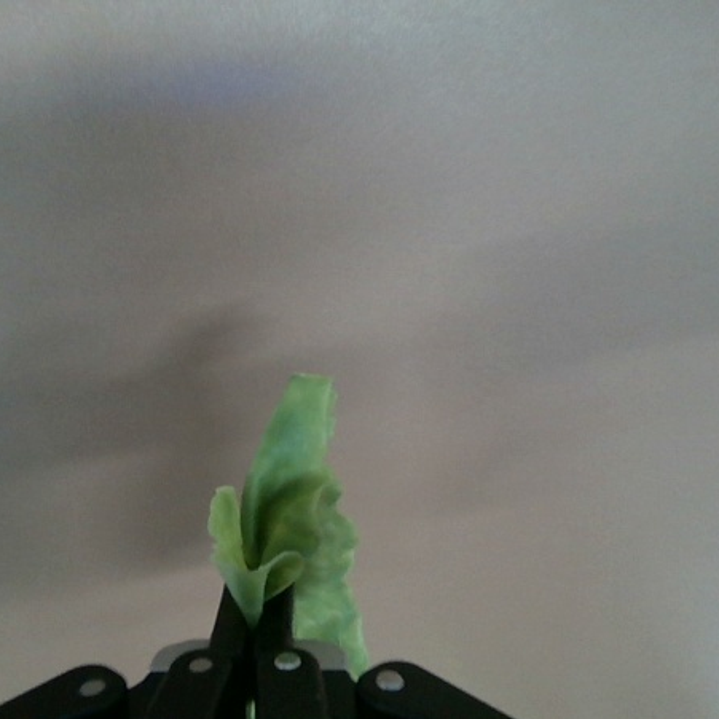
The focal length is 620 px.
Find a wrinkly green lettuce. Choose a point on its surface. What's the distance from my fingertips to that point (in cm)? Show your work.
Where the fingertips would meet: at (259, 609), depth ≈ 16.4 cm
Wrinkly green lettuce: at (281, 534), depth ≈ 15.1 cm
Ahead = object depth - fingertip depth = 15.1 - 16.4 = -1.3 cm
Right of the fingertips ≈ 0.6 cm
Down from the fingertips ≈ -2.3 cm
Distance = √(ahead² + right² + down²) = √((-1.3)² + 0.6² + (-2.3)²) = 2.7 cm
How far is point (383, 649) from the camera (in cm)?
35.4
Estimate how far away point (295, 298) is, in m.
0.24
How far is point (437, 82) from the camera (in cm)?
20.9
